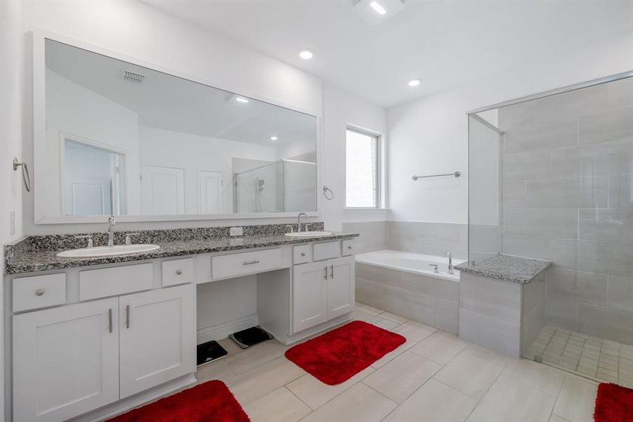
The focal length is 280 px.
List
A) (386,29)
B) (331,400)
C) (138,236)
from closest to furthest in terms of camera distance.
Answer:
(331,400), (138,236), (386,29)

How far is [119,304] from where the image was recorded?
145 centimetres

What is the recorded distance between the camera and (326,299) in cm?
245

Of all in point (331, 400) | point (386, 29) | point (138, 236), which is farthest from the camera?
point (386, 29)

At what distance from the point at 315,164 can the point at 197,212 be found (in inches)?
52.7

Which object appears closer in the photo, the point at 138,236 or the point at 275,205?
the point at 138,236

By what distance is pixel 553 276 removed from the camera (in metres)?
2.56

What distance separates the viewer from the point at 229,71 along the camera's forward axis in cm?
244

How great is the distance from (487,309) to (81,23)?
136 inches

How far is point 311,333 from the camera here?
2.42 metres

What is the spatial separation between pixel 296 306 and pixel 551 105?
9.14 feet

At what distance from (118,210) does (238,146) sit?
41.0 inches

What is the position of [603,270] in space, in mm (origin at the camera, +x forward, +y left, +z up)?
(2354, -2386, -494)

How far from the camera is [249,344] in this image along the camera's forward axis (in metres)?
2.26

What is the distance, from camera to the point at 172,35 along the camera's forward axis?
214cm

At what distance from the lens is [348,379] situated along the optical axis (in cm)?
181

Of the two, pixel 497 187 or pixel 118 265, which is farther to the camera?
pixel 497 187

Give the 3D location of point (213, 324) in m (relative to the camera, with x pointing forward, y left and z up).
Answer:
(2.36, 0.86, -0.95)

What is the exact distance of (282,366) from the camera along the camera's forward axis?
1.97 meters

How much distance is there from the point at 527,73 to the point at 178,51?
3.24m

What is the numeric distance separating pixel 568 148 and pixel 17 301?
3.84 meters

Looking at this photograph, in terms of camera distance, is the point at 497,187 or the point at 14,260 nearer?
the point at 14,260

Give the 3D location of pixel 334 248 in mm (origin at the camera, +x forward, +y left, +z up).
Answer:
(2512, -156, -334)
